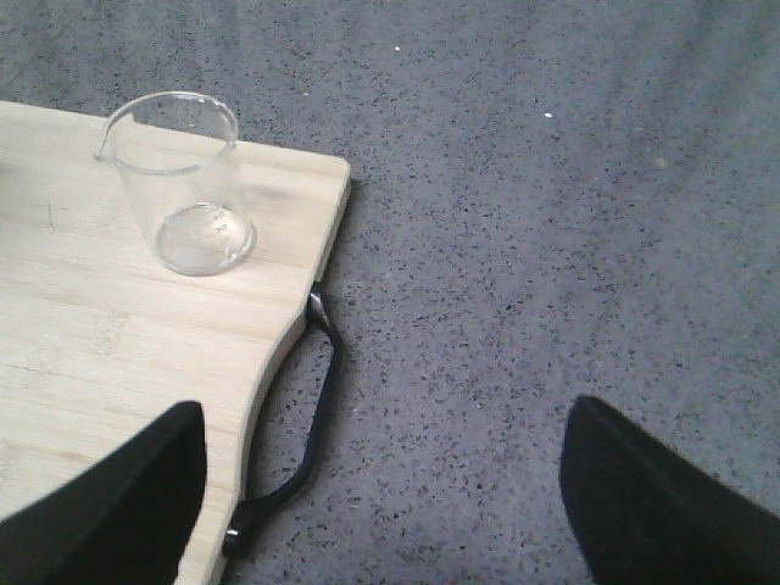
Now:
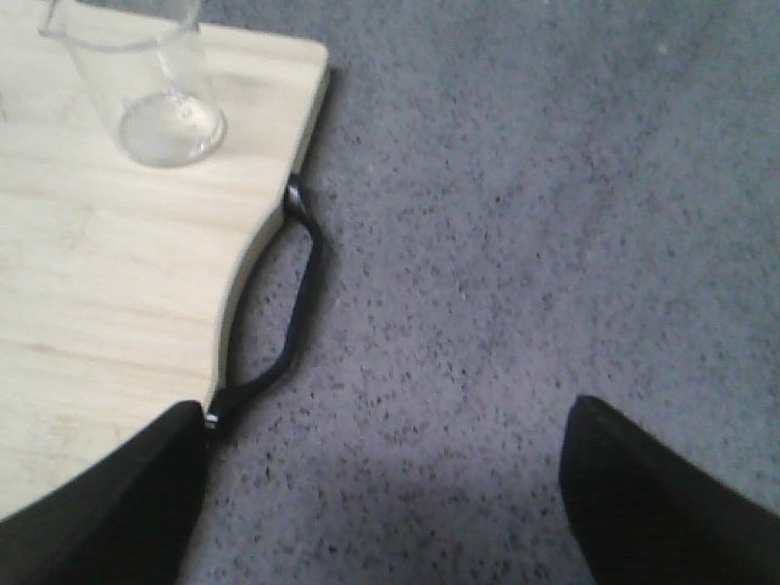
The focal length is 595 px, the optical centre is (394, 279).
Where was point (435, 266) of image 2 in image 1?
[450, 374]
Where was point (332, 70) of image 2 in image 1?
[353, 180]
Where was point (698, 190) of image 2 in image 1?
[702, 301]
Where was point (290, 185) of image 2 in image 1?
[313, 293]
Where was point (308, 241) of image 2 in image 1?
[329, 348]
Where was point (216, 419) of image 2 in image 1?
[236, 533]
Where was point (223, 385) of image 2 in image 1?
[243, 498]
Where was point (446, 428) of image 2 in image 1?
[463, 548]
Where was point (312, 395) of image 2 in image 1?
[330, 509]
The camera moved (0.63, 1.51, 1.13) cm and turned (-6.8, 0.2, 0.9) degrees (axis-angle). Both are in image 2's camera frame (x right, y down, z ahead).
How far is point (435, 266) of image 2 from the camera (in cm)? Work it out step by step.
In image 1: (450, 374)
Lens distortion: small
Without the rotation = (450, 374) rotated by (6.8, -0.2, -0.9) degrees = (448, 302)
Shift in y = 302 - 266 = 36 px
Pixels from centre = 302 - 279 = 23 px
Depth = (focal length * move down - pixels from centre * move ahead) / shift = (595 * 1.51 - 23 * 1.13) / 36 = (898.45 - 25.99) / 36 = 872.46 / 36 = 24.2 cm
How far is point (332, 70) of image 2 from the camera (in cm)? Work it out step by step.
In image 1: (353, 180)
Lens distortion: small
Without the rotation = (353, 180) rotated by (6.8, -0.2, -0.9) degrees = (348, 106)
Shift in y = 106 - 70 = 36 px
Pixels from centre = 106 - 279 = -173 px
Depth = (focal length * move down - pixels from centre * move ahead) / shift = (595 * 1.51 - (-173) * 1.13) / 36 = (898.45 - (-195.49)) / 36 = 1093.94 / 36 = 30.4 cm
